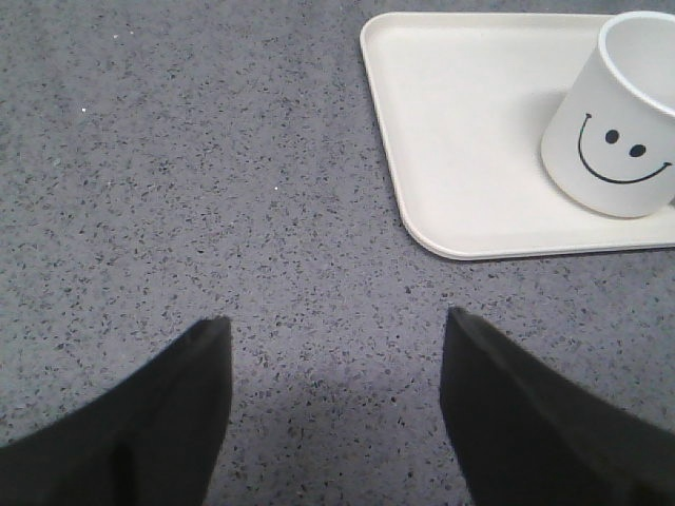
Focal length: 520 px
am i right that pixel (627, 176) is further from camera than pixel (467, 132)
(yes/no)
No
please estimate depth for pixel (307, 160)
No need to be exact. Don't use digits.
Thirty-three centimetres
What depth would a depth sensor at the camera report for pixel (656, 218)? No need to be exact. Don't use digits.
Thirty-three centimetres
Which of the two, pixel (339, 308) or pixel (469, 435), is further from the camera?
Pixel (339, 308)
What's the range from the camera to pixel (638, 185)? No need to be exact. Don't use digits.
Twenty-nine centimetres
